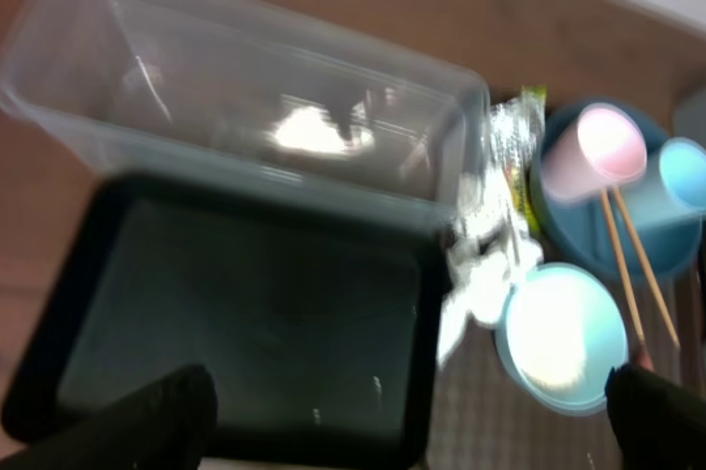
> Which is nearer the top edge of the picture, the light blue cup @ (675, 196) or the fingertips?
the light blue cup @ (675, 196)
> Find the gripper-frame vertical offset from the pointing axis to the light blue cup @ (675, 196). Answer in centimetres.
down by 6.7cm
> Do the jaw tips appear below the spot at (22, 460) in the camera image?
no
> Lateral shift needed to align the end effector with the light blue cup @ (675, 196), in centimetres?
right by 24.6cm
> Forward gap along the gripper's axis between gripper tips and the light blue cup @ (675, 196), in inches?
11.7in
